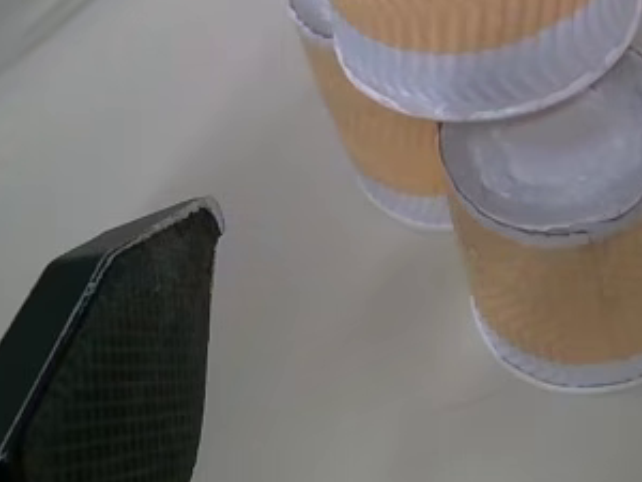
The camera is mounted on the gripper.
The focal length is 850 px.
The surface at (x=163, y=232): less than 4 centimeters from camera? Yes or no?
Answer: no
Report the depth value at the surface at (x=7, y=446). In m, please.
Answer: about 0.063 meters
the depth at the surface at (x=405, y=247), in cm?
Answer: about 26.0 centimeters
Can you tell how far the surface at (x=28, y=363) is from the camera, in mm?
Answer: about 70 millimeters
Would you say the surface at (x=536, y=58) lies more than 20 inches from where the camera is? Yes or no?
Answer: no
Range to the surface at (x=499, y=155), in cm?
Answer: about 17.9 centimeters
